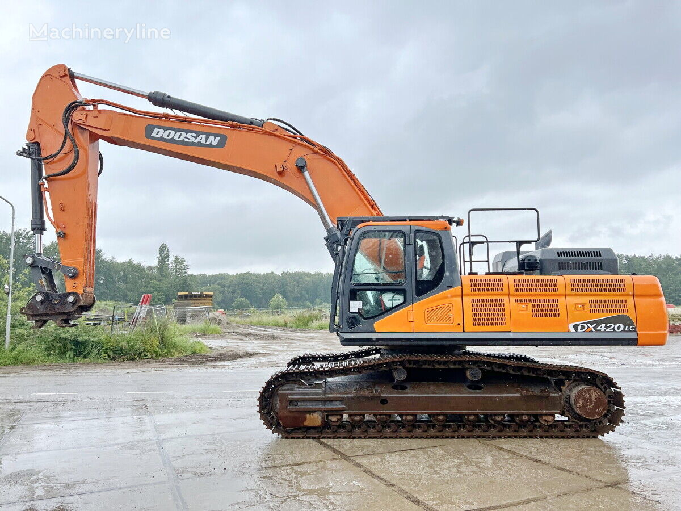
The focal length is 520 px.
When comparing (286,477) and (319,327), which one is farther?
(319,327)

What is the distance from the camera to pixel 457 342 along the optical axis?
6.26m

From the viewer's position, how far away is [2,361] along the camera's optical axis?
14969 mm

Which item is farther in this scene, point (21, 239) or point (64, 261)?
point (21, 239)

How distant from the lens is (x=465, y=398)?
624 cm

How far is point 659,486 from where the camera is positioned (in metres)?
4.52

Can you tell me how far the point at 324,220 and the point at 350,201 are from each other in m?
0.47

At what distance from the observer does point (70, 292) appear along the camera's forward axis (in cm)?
711

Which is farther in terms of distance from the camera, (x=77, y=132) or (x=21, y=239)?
(x=21, y=239)

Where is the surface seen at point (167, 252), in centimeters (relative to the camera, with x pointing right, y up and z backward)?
(-2570, 38, -7700)

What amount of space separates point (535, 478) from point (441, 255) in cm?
273

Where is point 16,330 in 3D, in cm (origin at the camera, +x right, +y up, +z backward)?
(-1005, -231, -1609)

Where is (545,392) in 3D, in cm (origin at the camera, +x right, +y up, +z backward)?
(247, -165, -627)

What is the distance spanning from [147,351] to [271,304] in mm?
48202

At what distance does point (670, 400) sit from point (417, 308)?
5.41m

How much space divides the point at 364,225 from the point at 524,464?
10.7ft

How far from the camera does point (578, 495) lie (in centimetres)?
431

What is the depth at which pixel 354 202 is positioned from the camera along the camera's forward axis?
24.8 feet

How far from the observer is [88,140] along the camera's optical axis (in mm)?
7844

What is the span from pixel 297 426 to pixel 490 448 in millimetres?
2238

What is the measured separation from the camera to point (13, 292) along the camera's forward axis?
1739 cm

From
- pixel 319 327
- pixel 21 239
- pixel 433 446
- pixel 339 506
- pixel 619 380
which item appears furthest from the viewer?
pixel 21 239

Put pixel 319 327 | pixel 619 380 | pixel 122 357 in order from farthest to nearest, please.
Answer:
pixel 319 327 → pixel 122 357 → pixel 619 380
